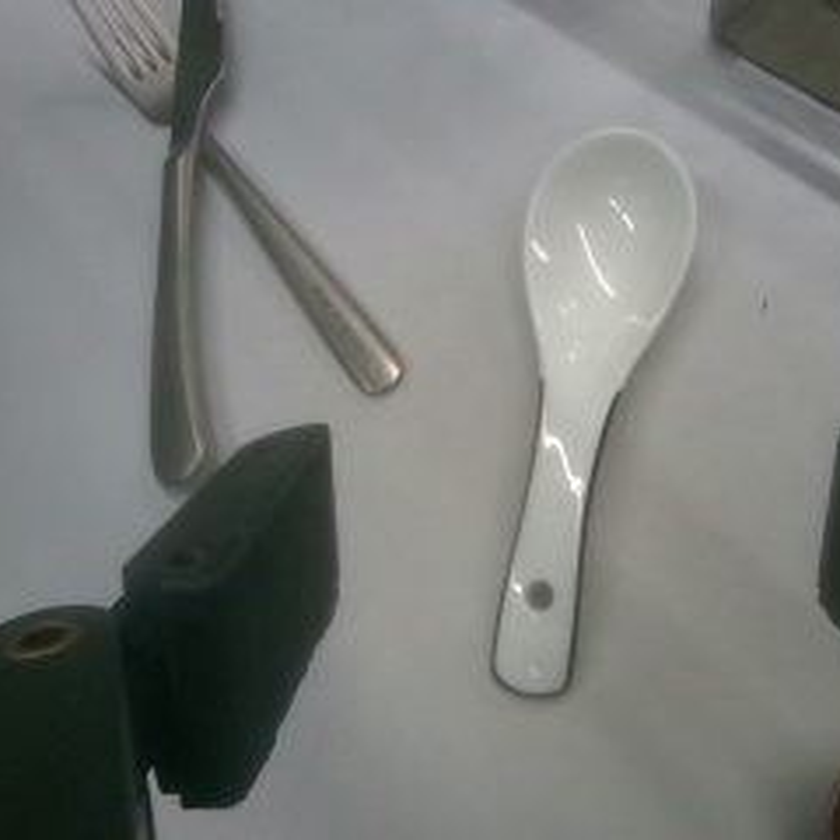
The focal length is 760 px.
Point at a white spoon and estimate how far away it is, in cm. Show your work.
Pixel: (610, 218)
Endpoints: (499, 676), (634, 132)
Span in the image = √((634 - 499)² + (676 - 132)²) = 561 px
Real span ≈ 13.3 cm
Distance = focal length × real span / span in the image = 760 × 13.3 / 561 = 18.0 cm
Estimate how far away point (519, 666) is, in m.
0.158
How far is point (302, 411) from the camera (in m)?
0.198
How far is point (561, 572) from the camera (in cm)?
15.8
